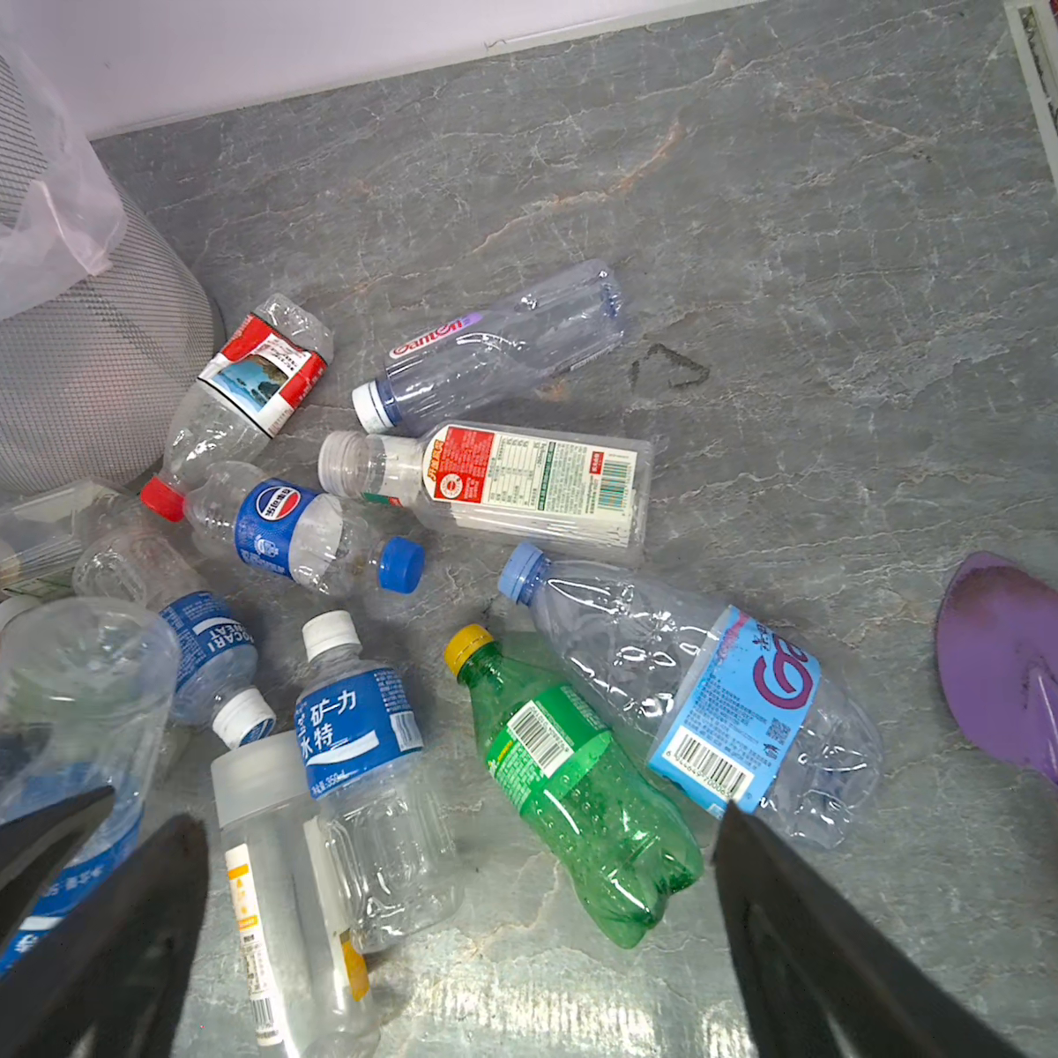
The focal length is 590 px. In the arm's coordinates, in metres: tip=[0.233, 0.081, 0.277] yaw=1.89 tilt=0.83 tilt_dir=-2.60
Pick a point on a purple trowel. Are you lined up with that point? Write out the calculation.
Purple trowel: at (1043, 677)
Where the gripper would land if lowered vertically: (558, 770)
Error right in the image ≈ 0.225 m
Error up in the image ≈ 0.036 m
Image right, in the arm's axes = (cos(yaw), sin(yaw)) = (cos(1.89), sin(1.89)) = (-0.314, 0.949)
Image up, in the arm's axes = (-sin(yaw), cos(yaw)) = (-0.949, -0.314)
Move = error right * image right + error up * image up = 0.225 * (-0.314, 0.949) + 0.036 * (-0.949, -0.314) = (-0.105, 0.202) m
New position = tip + move = (0.233, 0.081) + (-0.105, 0.202) = (0.128, 0.283) m
Distance to move = sqrt((-0.105)^2 + 0.202^2) = 0.228 m
Lined up (within 0.02 m)? 0.228 >= 0.02, so no
